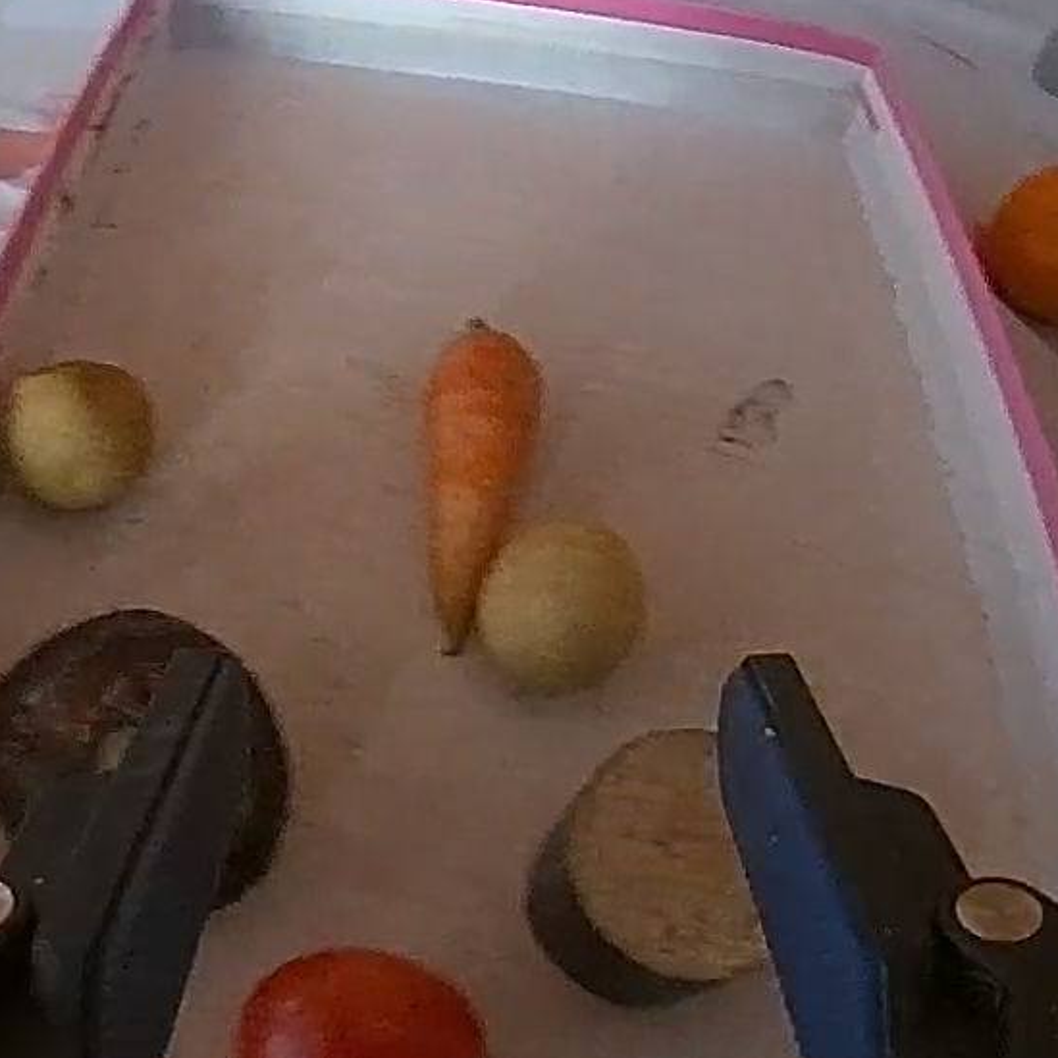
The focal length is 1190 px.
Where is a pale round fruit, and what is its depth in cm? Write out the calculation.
Location: (567, 600)
Opposite edges: (561, 519), (561, 692)
Size in the image = 692 - 519 = 173 px
True size ≈ 2.7 cm
Depth = focal length × true size / size in the image = 1190 × 2.7 / 173 = 18.6 cm
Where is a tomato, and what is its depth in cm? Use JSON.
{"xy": [365, 1051], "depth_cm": 12.3}
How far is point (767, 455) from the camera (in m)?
0.227
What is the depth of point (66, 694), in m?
0.148
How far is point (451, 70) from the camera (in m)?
0.298
